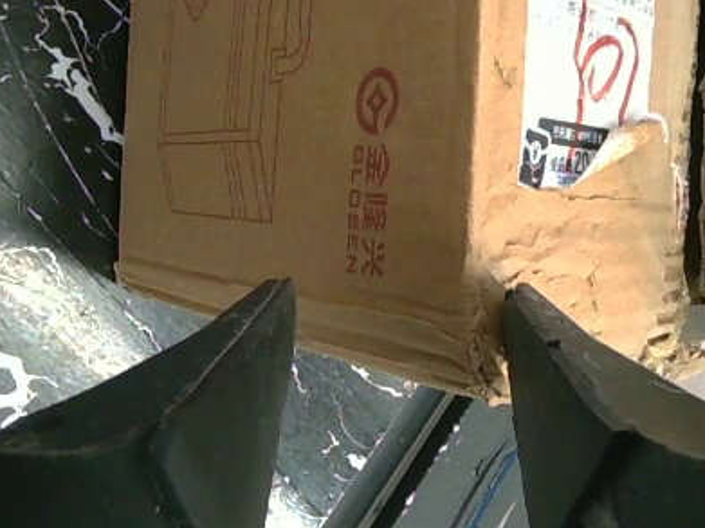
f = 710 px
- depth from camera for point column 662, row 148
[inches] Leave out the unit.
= 7.0
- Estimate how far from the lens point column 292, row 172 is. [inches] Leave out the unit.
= 7.2
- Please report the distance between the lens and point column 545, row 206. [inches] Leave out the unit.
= 6.0
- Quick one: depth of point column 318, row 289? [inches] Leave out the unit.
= 7.0
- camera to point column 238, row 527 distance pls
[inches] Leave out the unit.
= 4.2
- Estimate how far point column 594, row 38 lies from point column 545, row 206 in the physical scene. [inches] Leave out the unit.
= 1.6
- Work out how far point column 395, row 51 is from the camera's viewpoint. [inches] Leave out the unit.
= 6.0
